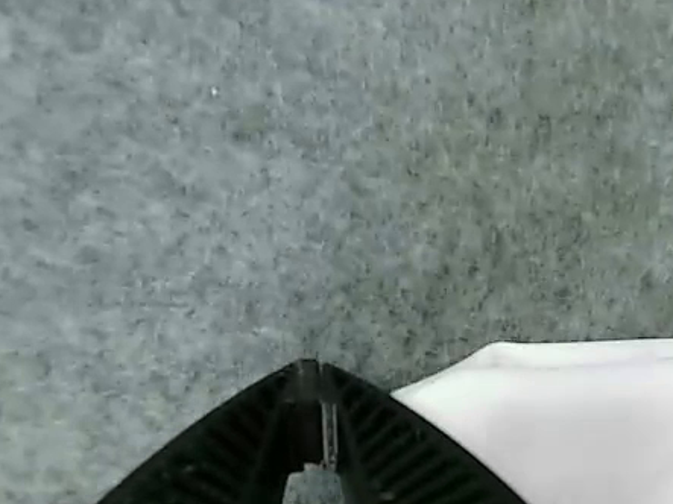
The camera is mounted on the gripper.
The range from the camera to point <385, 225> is 0.139 m.
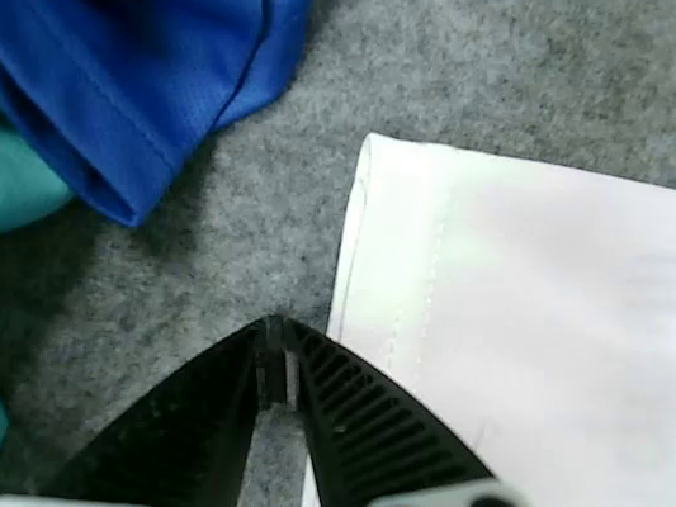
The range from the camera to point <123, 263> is 0.129 m.
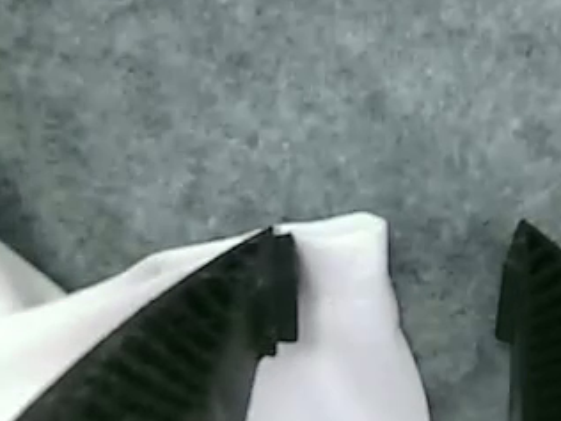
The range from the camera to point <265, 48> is 0.117 m.
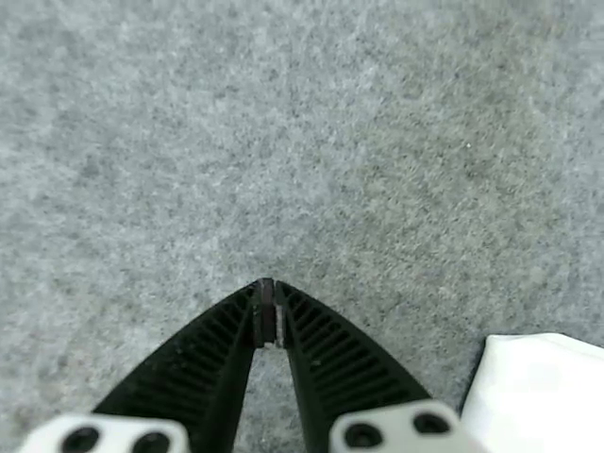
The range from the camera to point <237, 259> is 0.130 m.
